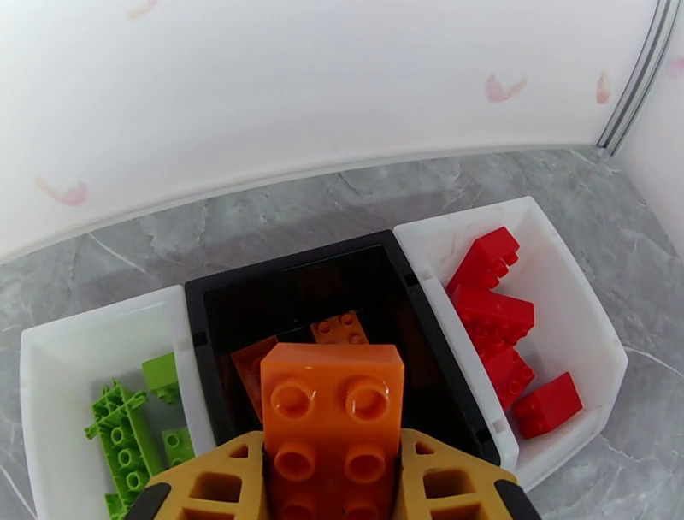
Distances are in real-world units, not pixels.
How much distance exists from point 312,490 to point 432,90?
0.355 metres

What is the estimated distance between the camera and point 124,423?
0.591 feet

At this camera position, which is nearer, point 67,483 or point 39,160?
point 67,483

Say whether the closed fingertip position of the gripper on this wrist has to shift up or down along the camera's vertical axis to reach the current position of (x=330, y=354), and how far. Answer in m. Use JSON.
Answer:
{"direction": "up", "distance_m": 0.030}

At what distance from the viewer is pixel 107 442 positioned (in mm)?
171

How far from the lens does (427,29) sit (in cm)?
25.6

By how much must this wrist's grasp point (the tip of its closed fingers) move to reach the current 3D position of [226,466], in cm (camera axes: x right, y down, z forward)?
(-2.6, -0.5, -2.2)

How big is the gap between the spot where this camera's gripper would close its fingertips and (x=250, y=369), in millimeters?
130

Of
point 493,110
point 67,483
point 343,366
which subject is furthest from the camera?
point 493,110

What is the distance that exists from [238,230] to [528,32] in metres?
0.369

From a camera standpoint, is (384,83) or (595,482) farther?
(384,83)

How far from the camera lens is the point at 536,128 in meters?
0.401

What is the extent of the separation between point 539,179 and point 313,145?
267 mm

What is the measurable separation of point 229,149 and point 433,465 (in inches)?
12.21

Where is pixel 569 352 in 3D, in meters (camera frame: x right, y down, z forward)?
(0.172, 0.059, 0.211)

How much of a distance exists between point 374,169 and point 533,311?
202 millimetres

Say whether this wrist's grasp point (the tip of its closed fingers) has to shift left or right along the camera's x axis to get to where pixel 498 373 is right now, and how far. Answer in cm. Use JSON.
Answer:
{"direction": "right", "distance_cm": 10.4}

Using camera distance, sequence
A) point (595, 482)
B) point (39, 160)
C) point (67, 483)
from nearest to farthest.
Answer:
point (67, 483) → point (595, 482) → point (39, 160)

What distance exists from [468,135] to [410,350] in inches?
11.94

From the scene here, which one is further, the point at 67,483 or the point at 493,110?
the point at 493,110

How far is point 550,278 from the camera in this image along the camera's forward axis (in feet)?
0.720

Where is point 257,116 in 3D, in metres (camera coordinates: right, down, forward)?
(-0.066, -0.136, 0.290)

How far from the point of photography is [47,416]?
141 mm

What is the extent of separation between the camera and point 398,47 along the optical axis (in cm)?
26.7

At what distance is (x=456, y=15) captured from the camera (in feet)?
0.810

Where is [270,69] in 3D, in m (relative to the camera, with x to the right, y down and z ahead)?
(-0.051, -0.165, 0.256)

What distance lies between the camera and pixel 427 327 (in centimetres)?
17.3
